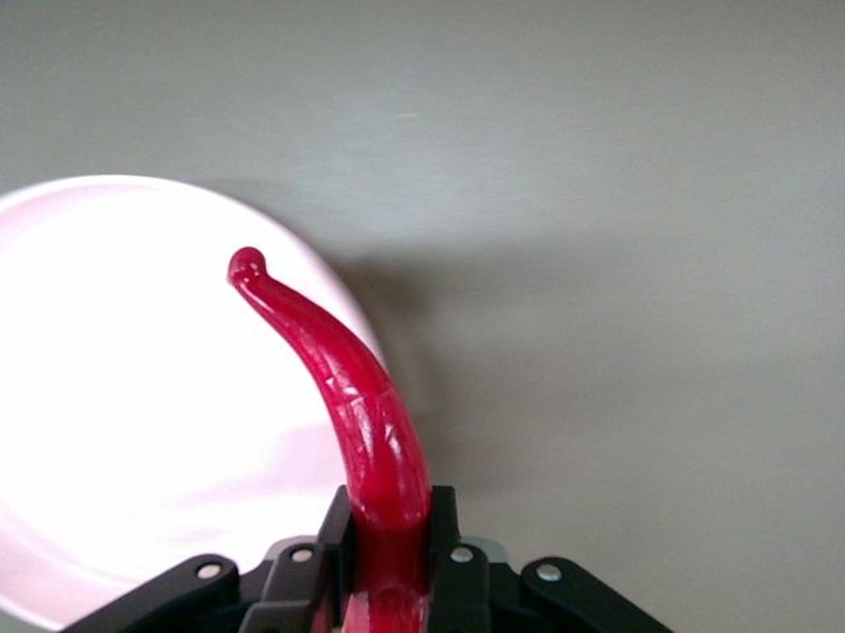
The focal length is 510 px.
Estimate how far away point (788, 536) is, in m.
0.258
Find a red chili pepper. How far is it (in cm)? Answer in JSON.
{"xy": [358, 410], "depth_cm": 13.0}
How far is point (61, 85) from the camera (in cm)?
21.0
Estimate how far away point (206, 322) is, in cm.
21.9
